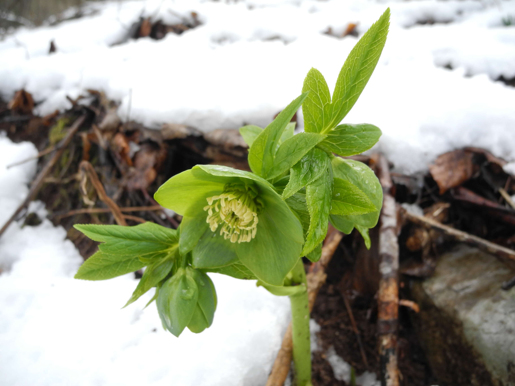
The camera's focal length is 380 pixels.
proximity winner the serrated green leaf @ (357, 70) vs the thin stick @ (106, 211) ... serrated green leaf
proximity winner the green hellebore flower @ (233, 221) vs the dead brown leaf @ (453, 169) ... green hellebore flower
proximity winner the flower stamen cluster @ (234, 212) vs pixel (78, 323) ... flower stamen cluster @ (234, 212)
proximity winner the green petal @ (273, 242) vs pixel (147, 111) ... green petal @ (273, 242)
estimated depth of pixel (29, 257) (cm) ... 24.7
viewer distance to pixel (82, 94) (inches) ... 13.0
